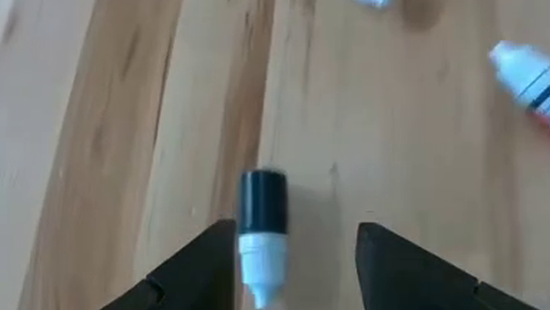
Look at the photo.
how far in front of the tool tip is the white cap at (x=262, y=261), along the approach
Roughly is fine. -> 2 in more.
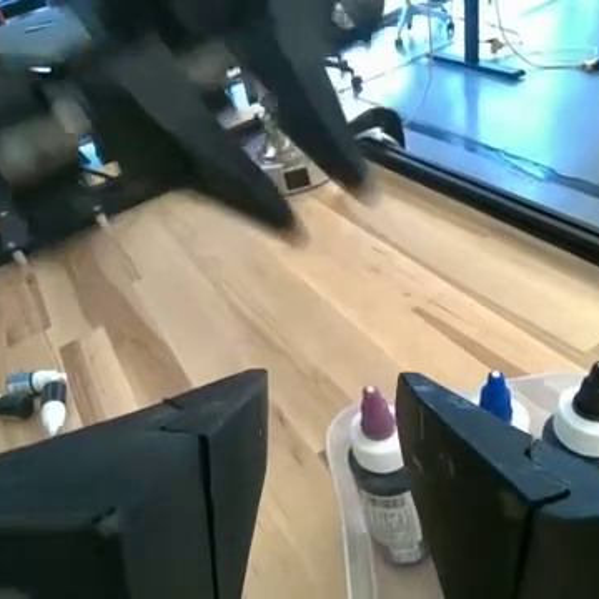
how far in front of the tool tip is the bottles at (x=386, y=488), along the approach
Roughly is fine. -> 4 in more.
